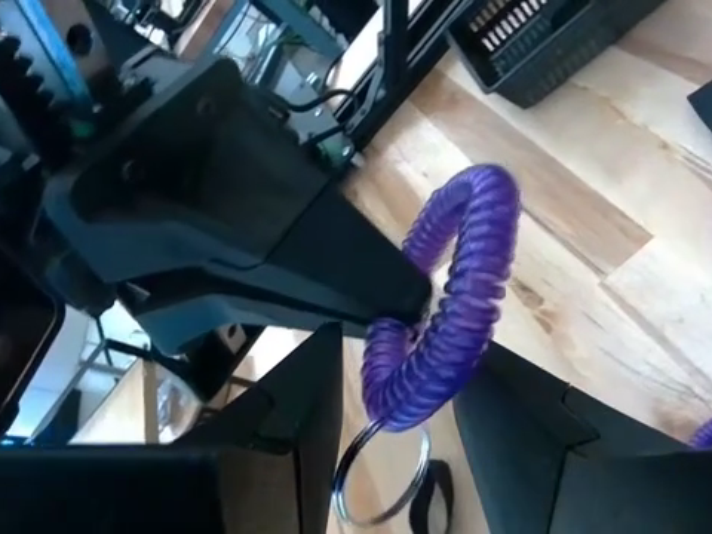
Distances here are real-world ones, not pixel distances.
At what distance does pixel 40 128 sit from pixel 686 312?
1.006 ft

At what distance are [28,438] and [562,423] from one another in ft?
1.744

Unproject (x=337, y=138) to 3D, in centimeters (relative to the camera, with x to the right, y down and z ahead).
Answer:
(-2.1, -14.7, 55.4)

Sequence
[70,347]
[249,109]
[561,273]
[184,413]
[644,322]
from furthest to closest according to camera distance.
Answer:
[184,413], [70,347], [561,273], [644,322], [249,109]

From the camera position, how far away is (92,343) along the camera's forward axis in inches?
17.24

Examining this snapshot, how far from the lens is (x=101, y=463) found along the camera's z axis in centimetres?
3.5

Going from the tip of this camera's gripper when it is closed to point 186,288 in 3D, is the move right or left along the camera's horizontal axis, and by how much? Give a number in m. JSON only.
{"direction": "left", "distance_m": 0.056}

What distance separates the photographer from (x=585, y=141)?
352mm

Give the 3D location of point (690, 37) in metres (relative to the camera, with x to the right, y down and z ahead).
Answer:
(0.226, -0.155, 0.324)

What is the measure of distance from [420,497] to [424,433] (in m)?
0.045

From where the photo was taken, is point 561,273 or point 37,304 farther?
point 561,273

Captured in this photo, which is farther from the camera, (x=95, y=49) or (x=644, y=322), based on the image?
(x=644, y=322)

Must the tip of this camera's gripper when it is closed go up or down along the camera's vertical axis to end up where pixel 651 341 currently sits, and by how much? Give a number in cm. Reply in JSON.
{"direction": "down", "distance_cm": 2.3}

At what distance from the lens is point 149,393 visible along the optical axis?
391 mm

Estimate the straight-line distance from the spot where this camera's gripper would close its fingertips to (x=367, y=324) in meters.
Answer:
0.010

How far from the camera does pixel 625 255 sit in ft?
0.991

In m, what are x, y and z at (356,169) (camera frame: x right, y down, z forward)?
(0.001, -0.110, 0.549)

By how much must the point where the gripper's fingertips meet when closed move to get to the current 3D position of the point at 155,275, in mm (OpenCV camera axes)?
(-66, -18, 26)

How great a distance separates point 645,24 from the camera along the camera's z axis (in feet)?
1.154

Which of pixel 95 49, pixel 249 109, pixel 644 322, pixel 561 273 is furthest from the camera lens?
pixel 561 273

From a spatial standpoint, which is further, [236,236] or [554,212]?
[554,212]

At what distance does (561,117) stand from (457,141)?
0.325 ft

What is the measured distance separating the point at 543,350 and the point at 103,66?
0.969ft

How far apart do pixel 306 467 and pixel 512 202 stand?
55 mm

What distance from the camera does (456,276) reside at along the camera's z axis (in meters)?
0.083

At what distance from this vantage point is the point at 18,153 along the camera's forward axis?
11.8 centimetres

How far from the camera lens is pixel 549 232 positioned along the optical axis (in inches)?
13.60
